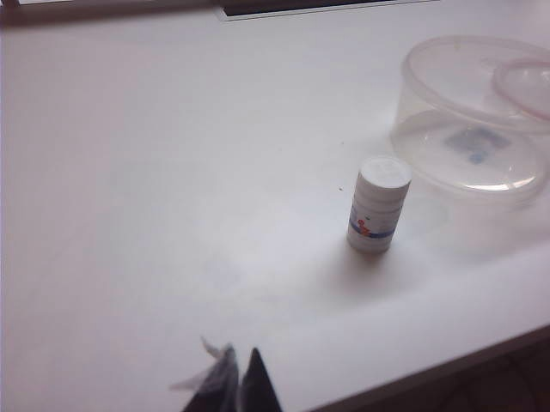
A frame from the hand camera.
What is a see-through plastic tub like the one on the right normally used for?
It is normally used for storing things such as food.
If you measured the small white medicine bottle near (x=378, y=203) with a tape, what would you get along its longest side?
around 70 mm
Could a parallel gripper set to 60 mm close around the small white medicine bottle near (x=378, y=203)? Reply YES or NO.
YES.
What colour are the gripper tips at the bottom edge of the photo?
The gripper tips are mostly black or dark grey.
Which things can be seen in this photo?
A small cylindrical bottle and a clear round container sit on a pale surface, with dark gripper tips at the bottom edge.
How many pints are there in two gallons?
16 pints
